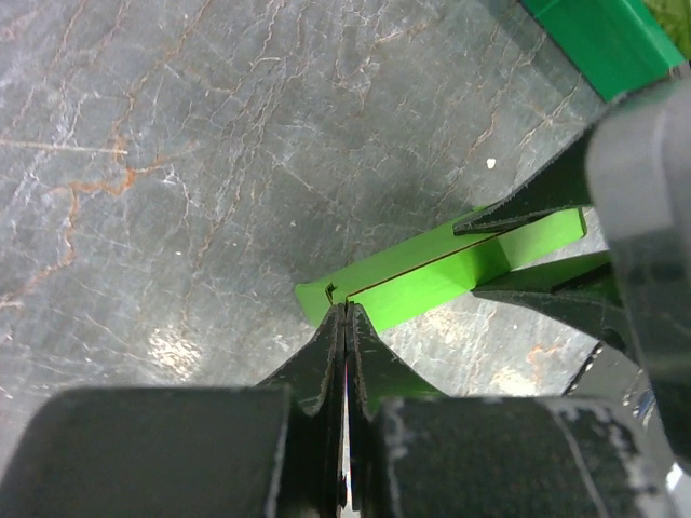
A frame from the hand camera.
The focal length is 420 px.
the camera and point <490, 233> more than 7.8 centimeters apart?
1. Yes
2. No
1
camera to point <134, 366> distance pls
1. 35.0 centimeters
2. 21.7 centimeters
2
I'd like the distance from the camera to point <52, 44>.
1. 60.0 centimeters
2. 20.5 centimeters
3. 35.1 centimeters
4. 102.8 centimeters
2
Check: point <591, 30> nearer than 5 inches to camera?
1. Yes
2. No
2
